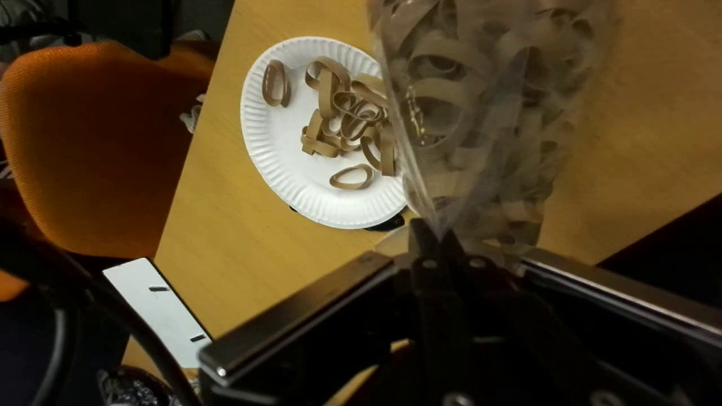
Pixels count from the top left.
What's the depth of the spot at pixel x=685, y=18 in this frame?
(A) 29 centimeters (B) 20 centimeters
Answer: A
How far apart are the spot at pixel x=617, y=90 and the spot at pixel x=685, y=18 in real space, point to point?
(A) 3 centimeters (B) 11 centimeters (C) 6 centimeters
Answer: C
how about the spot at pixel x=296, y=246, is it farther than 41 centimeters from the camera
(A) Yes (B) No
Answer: A
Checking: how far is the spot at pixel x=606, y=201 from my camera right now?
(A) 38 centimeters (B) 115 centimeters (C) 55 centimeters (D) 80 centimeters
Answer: A
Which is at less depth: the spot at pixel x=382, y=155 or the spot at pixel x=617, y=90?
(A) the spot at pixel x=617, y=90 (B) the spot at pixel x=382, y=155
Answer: A
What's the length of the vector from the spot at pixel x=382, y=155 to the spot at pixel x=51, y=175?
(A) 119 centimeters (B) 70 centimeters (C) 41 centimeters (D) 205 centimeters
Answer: B
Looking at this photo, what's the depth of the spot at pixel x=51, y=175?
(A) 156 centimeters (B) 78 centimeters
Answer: B
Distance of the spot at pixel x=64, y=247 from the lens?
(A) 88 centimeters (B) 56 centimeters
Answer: A
